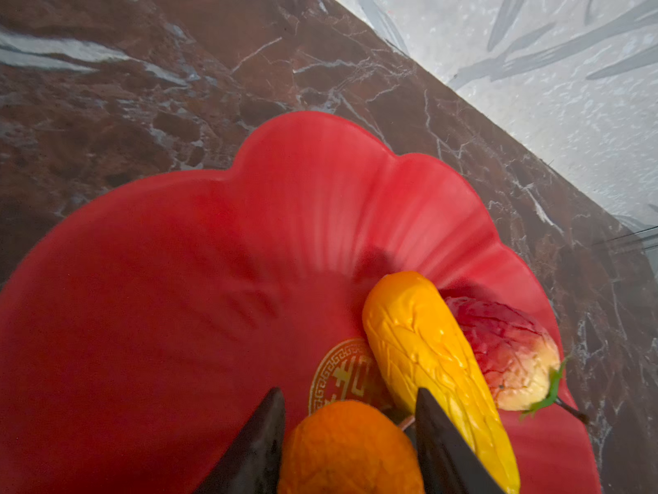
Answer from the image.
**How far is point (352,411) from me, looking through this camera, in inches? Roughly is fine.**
Roughly 3 inches from the viewpoint.

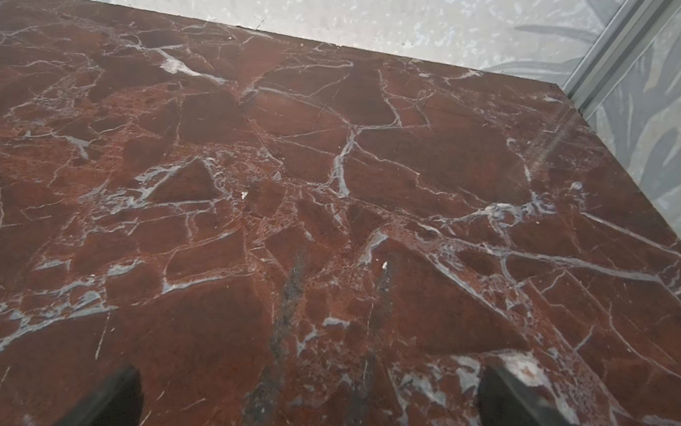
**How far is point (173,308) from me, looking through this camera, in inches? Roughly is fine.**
Roughly 7 inches from the viewpoint.

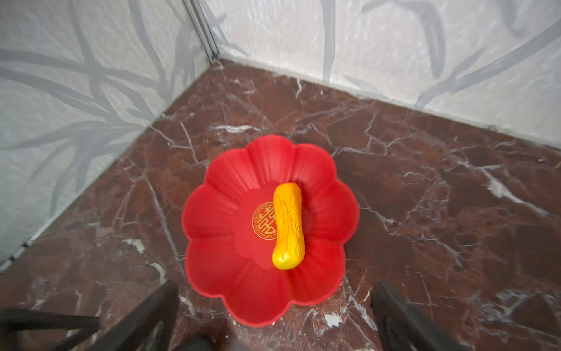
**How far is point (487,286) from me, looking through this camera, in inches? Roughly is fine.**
Roughly 9 inches from the viewpoint.

